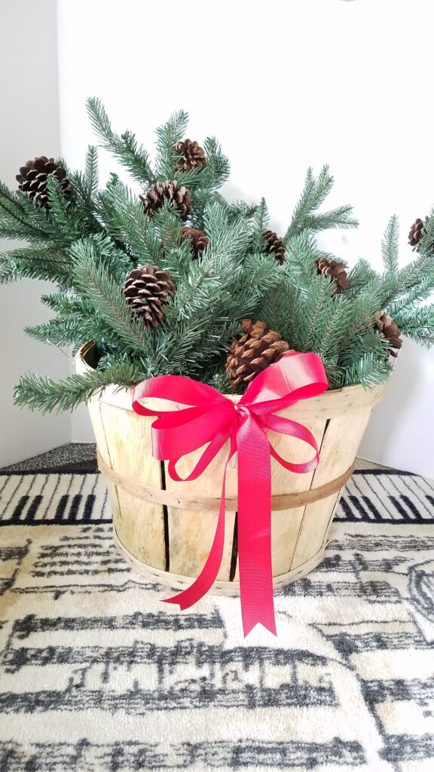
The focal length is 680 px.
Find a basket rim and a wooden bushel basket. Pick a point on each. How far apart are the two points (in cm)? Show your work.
Basket rim: pixel (308, 405), depth: about 79.2 cm
Wooden bushel basket: pixel (191, 507), depth: about 85.0 cm
Gap across the image: about 18.8 cm
Depth gap = 85.0 - 79.2 = 5.8 cm
Distance = sqrt(gap across the image^2 + depth gap^2) = sqrt(18.8^2 + 5.8^2) = 19.7 cm
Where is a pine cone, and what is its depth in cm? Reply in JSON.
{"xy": [253, 353], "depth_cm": 79.0}
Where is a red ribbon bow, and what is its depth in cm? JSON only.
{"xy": [251, 463], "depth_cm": 76.5}
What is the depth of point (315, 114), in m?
1.201
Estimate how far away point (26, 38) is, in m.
1.102
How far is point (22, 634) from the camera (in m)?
0.837
